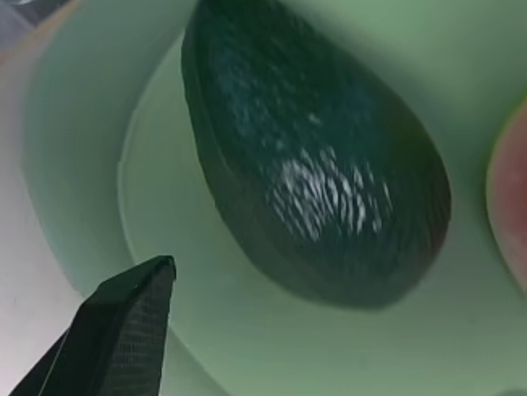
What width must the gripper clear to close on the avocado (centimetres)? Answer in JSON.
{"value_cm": 6}
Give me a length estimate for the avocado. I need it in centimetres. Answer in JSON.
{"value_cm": 9}
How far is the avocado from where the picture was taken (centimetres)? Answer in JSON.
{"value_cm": 15}
